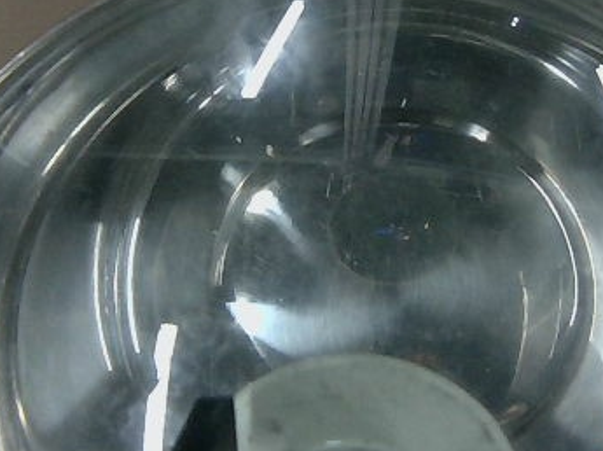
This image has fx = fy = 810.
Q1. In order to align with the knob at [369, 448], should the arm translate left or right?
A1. left

